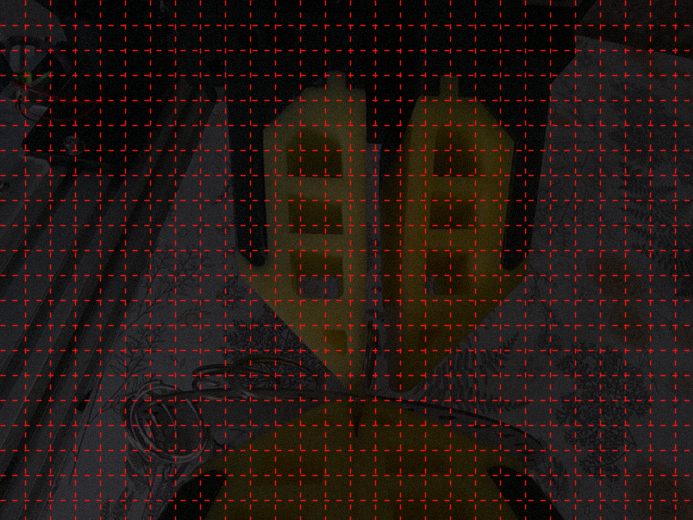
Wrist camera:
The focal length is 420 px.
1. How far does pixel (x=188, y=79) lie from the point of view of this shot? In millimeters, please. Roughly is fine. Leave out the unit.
107
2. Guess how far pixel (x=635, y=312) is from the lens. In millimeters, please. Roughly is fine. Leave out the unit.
292
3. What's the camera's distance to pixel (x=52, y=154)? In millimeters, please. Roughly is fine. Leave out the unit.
283
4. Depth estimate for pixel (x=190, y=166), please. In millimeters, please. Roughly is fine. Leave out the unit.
305
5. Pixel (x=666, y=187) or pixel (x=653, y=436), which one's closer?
pixel (x=653, y=436)
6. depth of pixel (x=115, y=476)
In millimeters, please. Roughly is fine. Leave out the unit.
196
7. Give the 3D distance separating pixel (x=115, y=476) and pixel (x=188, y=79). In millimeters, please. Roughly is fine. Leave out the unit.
185
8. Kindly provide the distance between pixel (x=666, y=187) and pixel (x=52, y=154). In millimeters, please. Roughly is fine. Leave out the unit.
492
